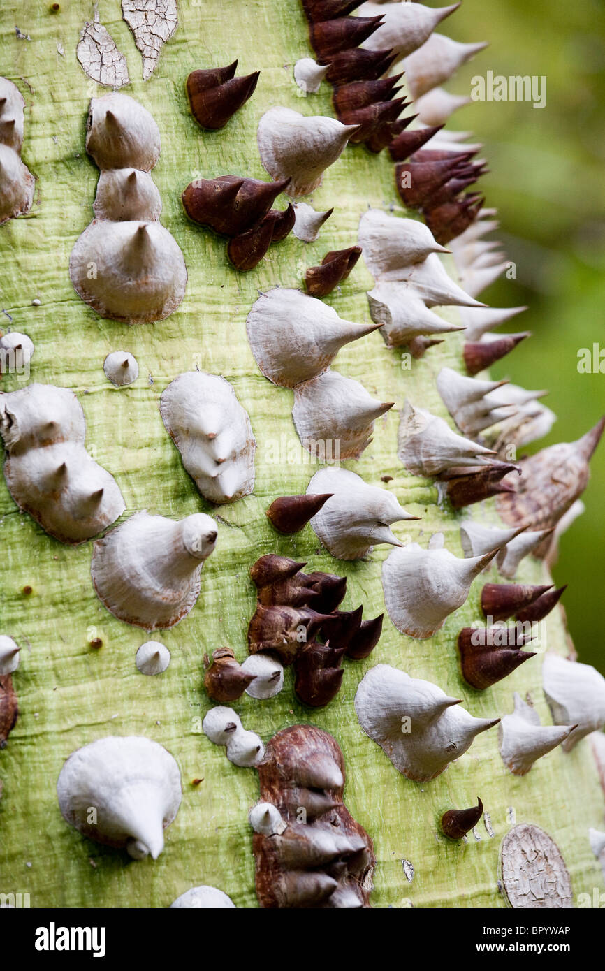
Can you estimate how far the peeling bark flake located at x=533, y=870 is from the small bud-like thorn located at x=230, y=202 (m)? 0.211 m
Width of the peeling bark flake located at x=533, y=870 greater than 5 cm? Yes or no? no
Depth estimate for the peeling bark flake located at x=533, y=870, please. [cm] 38.3 cm
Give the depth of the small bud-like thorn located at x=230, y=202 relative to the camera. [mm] 363 mm
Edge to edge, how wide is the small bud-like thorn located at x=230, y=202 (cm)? 1.7 cm
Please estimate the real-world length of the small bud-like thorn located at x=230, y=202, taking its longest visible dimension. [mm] 28 mm
